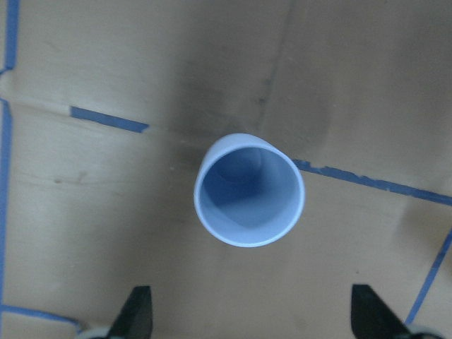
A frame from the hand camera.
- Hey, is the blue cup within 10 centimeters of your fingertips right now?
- nope
